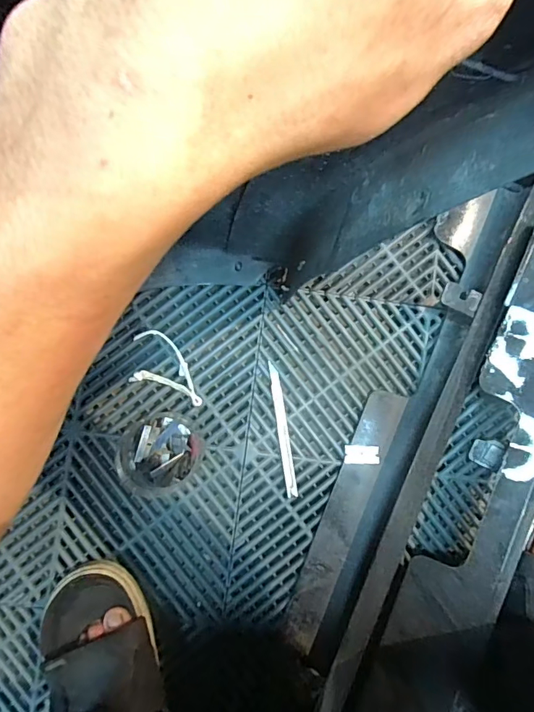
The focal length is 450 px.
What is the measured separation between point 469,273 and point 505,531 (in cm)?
28.9

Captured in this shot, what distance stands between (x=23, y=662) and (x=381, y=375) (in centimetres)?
53.0

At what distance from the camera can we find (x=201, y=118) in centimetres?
8.2

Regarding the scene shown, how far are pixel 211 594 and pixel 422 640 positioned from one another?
236mm

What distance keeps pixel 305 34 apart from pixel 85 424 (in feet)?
1.677

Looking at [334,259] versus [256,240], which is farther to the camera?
[334,259]

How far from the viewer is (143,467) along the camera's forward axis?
1.557 ft

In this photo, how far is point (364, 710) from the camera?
0.494 metres

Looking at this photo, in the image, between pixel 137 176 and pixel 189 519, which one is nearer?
pixel 137 176

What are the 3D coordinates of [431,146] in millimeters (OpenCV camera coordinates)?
(88, -112, 240)

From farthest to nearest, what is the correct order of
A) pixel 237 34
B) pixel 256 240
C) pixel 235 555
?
pixel 235 555
pixel 256 240
pixel 237 34

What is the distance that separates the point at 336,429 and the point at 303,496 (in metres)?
0.088

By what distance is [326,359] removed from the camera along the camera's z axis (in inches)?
21.12

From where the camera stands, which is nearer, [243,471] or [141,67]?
[141,67]

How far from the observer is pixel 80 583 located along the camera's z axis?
0.489 metres

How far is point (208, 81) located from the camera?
79mm

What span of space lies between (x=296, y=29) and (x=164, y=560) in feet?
1.784

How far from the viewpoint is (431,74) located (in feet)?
0.322

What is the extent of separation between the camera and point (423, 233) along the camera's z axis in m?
0.543

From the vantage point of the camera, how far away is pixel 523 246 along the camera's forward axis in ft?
1.623

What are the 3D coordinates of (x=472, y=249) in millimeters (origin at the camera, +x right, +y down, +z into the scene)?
(246, -128, 538)

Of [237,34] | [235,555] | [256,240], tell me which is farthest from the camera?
[235,555]

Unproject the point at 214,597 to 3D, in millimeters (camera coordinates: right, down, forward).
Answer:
(-62, 282, 522)
